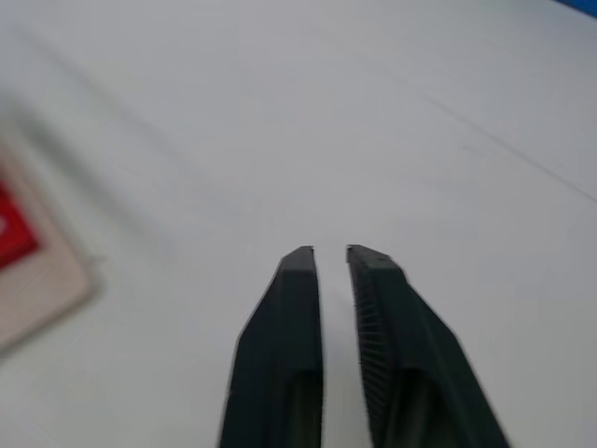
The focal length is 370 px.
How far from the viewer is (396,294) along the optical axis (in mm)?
71

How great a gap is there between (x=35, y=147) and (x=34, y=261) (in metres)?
0.07

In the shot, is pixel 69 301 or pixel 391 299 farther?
pixel 69 301

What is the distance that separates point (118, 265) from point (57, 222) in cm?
3.8

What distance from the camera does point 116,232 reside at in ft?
0.57

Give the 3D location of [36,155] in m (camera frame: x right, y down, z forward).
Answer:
(-0.135, -0.036, 0.192)

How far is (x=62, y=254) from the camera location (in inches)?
6.31

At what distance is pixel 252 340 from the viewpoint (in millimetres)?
66

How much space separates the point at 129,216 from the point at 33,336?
6.4cm

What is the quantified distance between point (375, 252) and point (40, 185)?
17.4 centimetres

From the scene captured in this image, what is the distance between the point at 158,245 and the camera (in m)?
0.17

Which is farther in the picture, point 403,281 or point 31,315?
point 31,315

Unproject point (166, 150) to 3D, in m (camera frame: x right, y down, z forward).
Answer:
(-0.071, -0.040, 0.203)

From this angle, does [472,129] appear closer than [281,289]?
No

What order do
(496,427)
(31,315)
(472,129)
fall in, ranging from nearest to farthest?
(496,427)
(31,315)
(472,129)

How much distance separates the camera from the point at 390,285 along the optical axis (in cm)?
7.3

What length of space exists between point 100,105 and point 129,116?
2.2 cm

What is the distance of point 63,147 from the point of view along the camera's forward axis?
19.8 cm

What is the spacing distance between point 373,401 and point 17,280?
15.2 centimetres

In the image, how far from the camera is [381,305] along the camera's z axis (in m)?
0.07

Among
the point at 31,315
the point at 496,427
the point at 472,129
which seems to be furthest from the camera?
the point at 472,129

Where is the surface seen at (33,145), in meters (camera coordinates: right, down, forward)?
(-0.140, -0.042, 0.196)

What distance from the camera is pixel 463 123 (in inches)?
9.51
